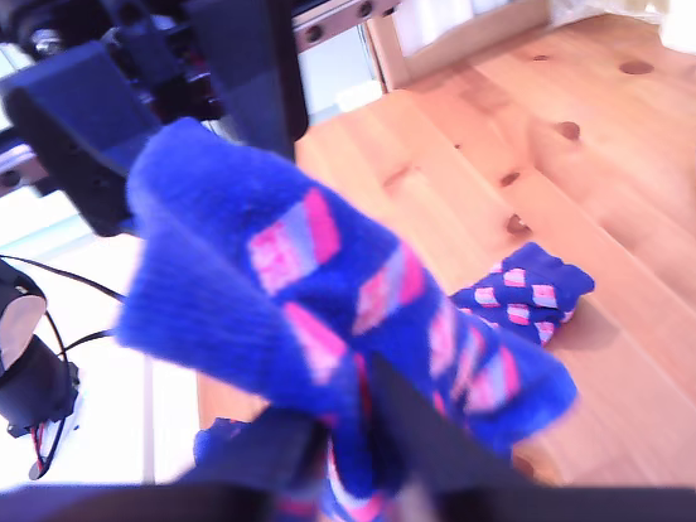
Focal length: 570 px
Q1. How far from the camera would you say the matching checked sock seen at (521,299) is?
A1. ~418 mm

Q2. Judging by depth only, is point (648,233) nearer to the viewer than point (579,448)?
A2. No

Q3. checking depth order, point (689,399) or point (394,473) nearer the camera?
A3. Point (394,473)

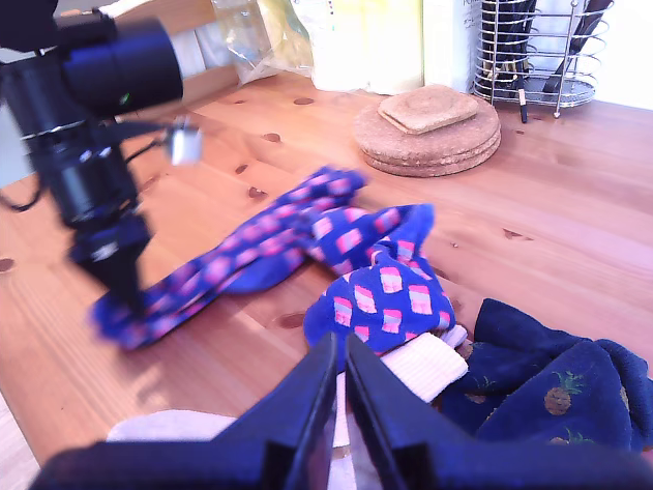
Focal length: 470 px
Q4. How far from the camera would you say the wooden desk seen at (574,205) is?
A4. ~472 mm

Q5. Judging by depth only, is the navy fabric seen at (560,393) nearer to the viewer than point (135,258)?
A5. Yes

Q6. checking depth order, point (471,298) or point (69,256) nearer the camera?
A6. Point (69,256)

